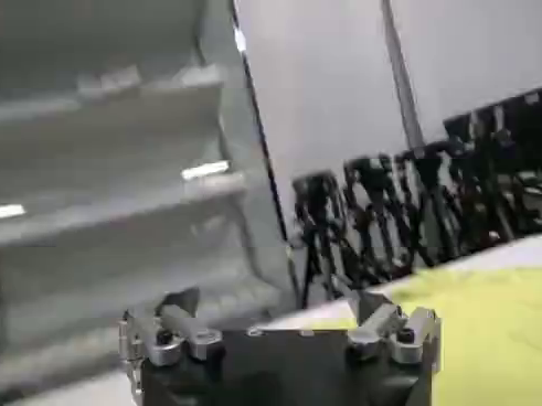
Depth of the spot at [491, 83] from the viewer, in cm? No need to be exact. 218 cm
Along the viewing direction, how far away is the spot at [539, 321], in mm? 435 mm
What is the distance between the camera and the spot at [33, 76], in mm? 1335 mm
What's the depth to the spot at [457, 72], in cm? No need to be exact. 211 cm
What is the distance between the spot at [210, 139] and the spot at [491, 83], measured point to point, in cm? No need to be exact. 173 cm
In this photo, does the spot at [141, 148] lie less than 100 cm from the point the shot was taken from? Nope
